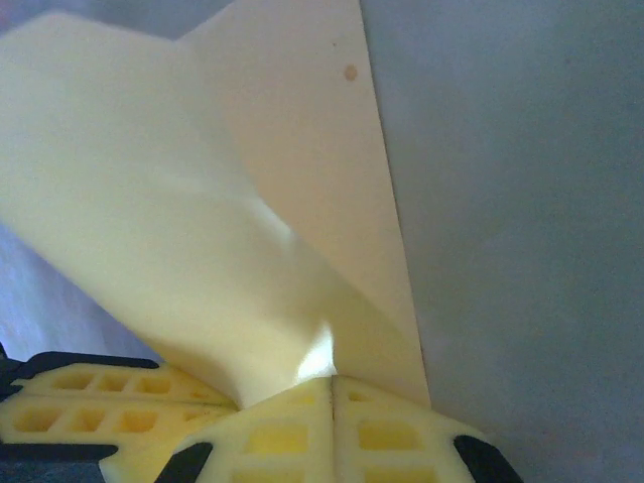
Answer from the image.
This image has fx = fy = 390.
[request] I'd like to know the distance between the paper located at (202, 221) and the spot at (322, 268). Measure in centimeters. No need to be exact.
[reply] 4
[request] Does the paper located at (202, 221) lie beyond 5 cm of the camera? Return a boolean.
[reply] True
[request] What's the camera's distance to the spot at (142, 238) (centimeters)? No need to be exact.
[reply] 12
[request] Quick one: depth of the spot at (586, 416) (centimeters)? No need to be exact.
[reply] 6
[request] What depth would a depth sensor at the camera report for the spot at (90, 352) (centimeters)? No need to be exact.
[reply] 20
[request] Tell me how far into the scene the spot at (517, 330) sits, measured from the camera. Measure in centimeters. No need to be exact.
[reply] 6
